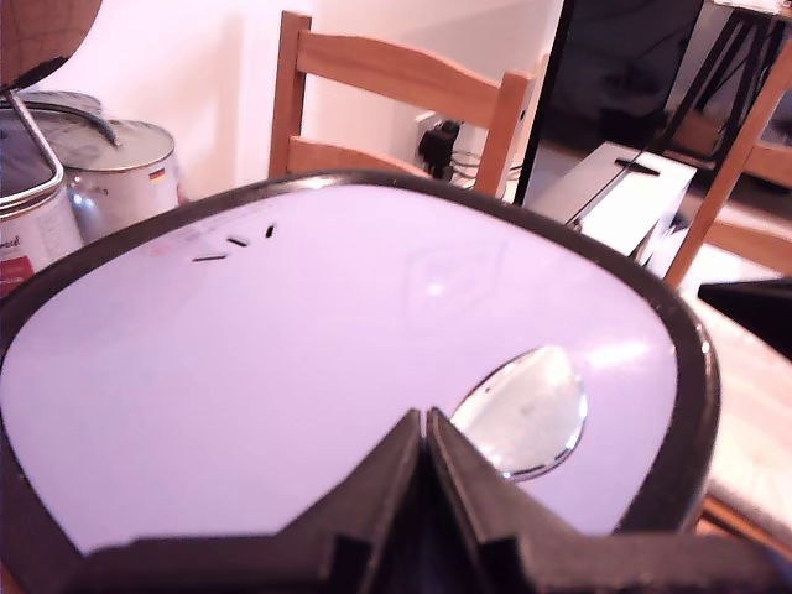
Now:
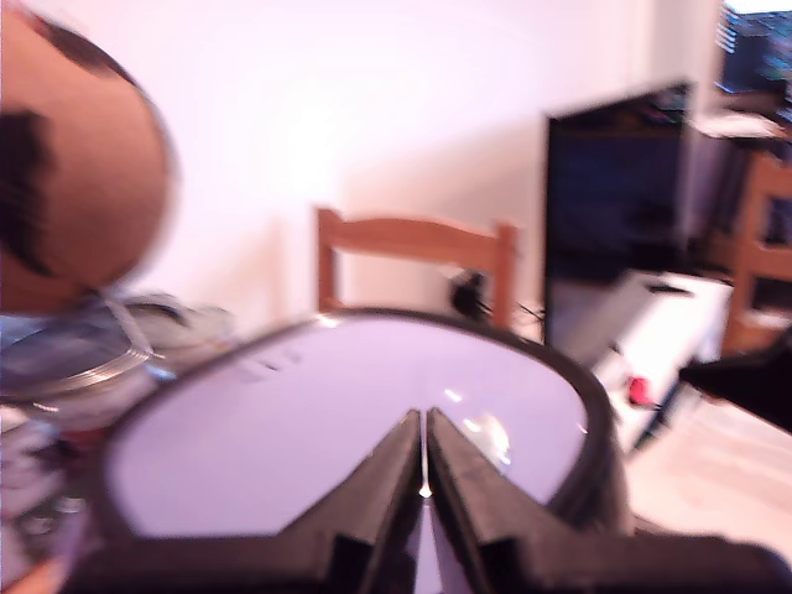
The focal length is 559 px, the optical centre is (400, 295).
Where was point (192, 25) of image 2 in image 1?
out of view
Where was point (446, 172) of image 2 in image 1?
out of view
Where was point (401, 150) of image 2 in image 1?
out of view
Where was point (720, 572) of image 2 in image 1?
on the gripper
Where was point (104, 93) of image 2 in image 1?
out of view
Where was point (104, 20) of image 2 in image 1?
out of view
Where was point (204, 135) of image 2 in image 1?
out of view
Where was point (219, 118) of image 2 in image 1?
out of view
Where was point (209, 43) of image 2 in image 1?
out of view
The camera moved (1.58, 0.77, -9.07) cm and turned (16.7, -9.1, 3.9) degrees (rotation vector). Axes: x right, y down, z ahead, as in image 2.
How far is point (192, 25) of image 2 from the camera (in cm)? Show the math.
In image 1: out of view, so can't triangulate
Depth ≈ 68.2 cm
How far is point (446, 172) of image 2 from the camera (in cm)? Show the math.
In image 1: out of view, so can't triangulate
Depth ≈ 110.9 cm
